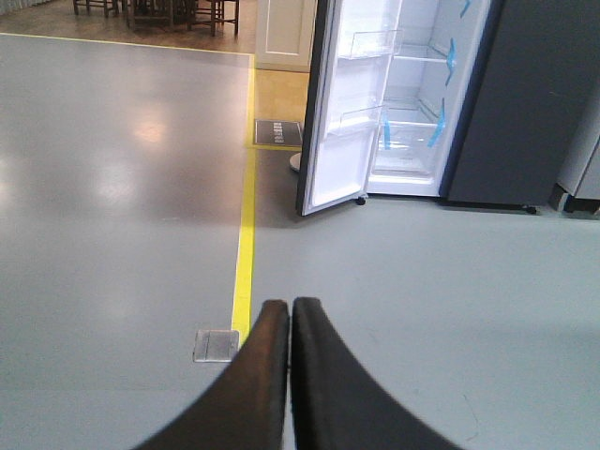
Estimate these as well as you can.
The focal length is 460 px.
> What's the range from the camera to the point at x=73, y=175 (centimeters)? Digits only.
210.7
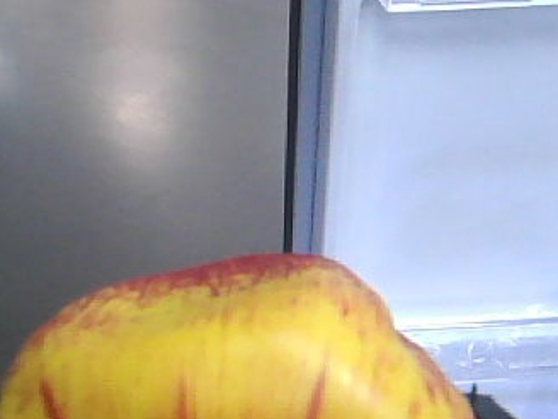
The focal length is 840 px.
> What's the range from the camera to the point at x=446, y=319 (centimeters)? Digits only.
86.2
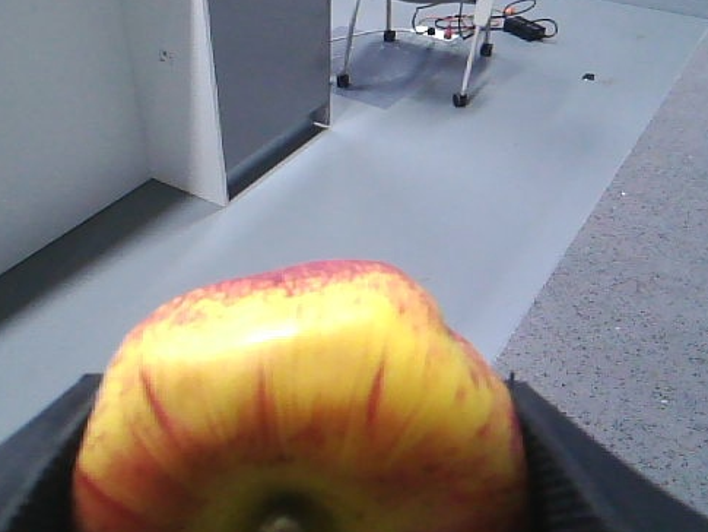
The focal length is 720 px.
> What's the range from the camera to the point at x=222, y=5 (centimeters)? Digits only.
193.7
